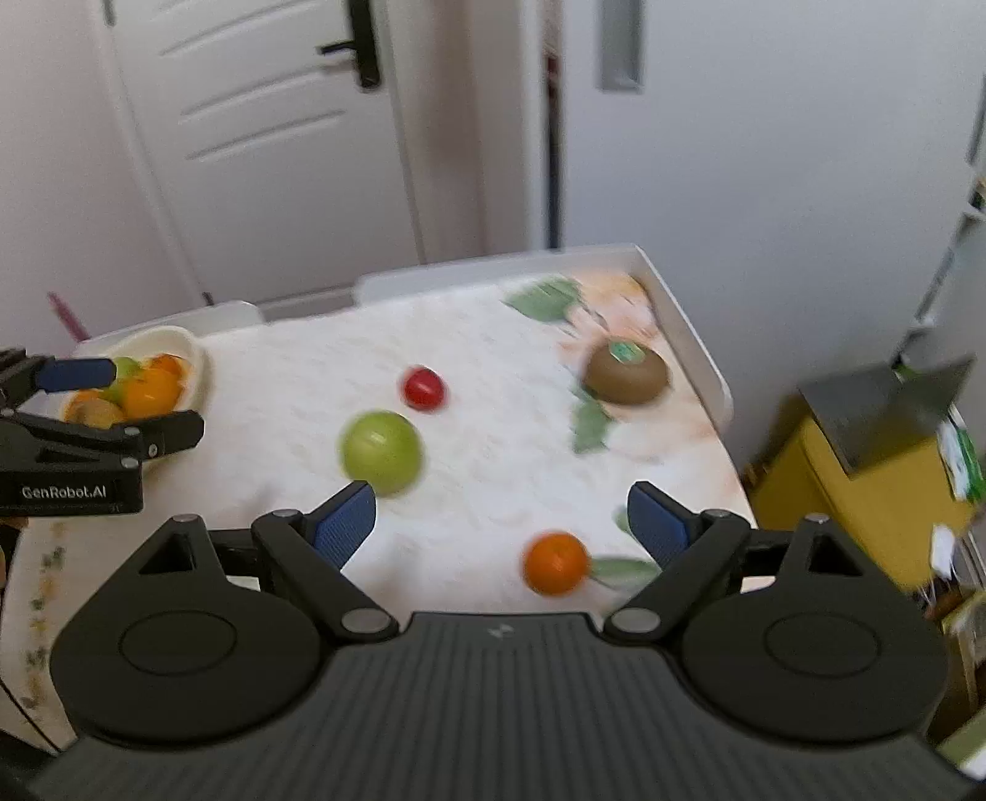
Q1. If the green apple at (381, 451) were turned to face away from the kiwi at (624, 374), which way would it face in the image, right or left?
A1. Left

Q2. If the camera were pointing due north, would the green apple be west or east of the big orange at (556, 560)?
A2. West

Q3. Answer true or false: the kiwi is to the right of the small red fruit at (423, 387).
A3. True

